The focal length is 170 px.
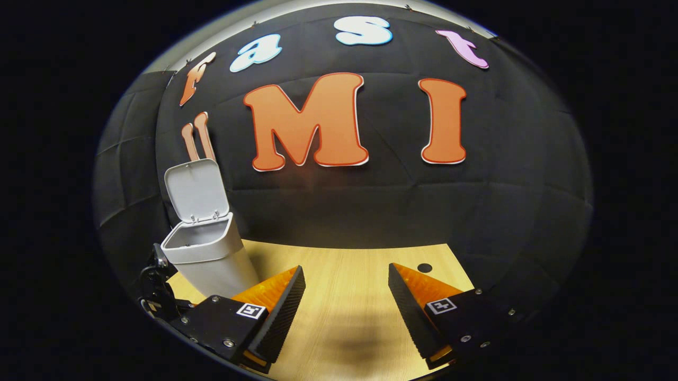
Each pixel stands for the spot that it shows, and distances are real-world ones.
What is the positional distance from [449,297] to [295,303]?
0.352ft

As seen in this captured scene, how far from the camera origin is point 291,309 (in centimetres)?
9.1

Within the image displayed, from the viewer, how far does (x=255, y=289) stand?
0.094 metres

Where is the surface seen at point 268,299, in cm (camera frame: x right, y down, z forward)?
(-4.6, 7.7, 8.5)

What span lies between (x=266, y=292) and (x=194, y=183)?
1.856ft

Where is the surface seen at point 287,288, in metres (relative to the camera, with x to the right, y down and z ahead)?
(-0.036, 0.076, 0.102)

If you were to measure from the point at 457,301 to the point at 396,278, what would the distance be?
68mm

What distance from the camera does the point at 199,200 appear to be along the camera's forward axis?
45.6cm

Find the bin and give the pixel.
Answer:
(212, 259)

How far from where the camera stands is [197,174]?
42.1 cm

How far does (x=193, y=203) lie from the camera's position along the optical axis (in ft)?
1.472

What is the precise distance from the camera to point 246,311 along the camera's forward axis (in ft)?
0.197

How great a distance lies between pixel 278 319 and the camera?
2.72 inches

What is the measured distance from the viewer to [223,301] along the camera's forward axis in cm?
6.2
